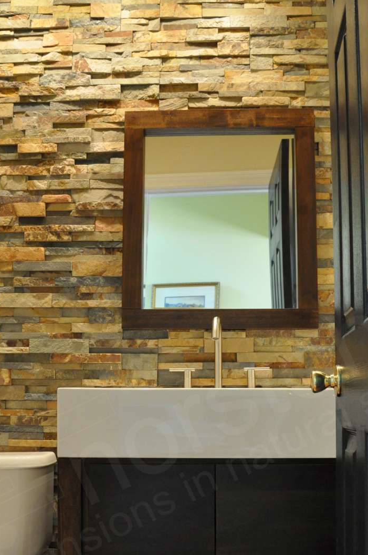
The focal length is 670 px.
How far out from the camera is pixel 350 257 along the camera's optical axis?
120 centimetres

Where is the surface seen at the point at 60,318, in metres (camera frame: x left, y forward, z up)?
(0.45, 2.45, -0.15)

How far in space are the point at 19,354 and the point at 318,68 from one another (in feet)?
4.98

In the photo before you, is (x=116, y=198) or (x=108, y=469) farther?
(x=116, y=198)

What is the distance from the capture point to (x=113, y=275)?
96.9 inches

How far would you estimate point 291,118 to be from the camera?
8.21ft

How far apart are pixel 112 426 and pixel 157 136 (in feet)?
3.90

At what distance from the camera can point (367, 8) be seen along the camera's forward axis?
1022 millimetres

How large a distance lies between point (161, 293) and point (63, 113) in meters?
0.78

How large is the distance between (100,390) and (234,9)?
1.56 meters

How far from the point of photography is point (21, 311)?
2.47 m

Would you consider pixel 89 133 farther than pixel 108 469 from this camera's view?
Yes

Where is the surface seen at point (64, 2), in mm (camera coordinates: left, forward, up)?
(450, 2646, 1024)

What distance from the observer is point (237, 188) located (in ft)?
8.13

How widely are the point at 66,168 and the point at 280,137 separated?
80cm

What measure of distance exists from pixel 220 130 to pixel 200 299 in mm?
629

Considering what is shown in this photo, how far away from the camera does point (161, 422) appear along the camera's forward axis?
1.78 meters

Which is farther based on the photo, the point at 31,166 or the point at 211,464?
the point at 31,166

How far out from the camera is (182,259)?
2.43m

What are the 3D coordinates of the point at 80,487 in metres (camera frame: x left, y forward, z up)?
(0.29, 1.82, -0.59)

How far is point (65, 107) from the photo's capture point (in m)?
2.58
